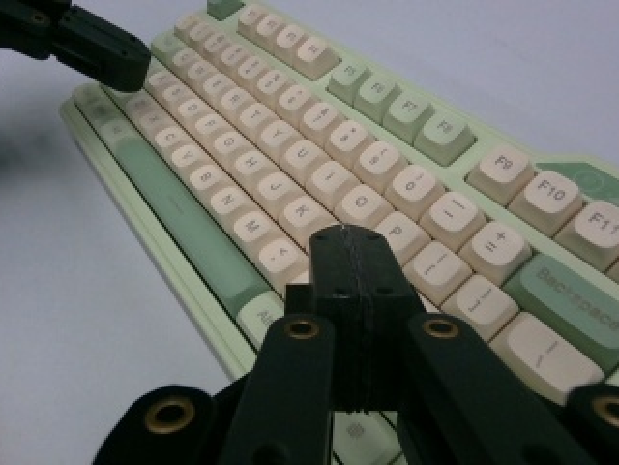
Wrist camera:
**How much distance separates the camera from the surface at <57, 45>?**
Around 19.1 centimetres.

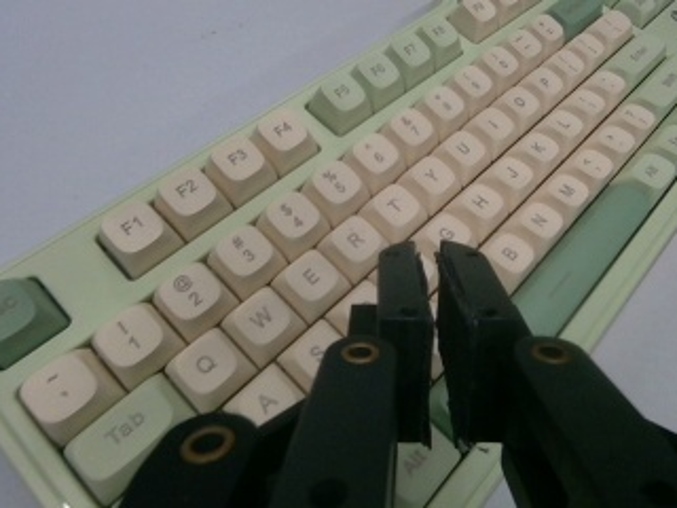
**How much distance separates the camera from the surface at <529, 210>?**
Around 15.6 centimetres.

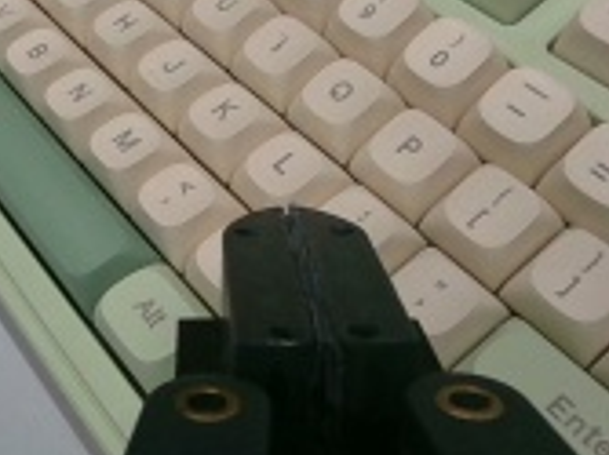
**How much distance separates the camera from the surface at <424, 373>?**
Around 7.7 centimetres.

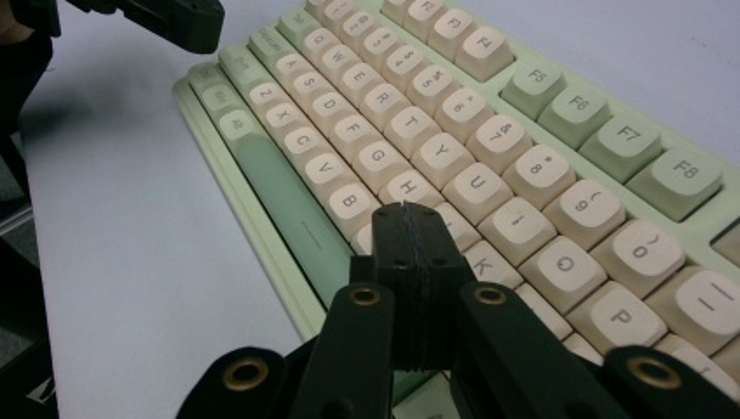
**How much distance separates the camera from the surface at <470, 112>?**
Around 14.2 centimetres.

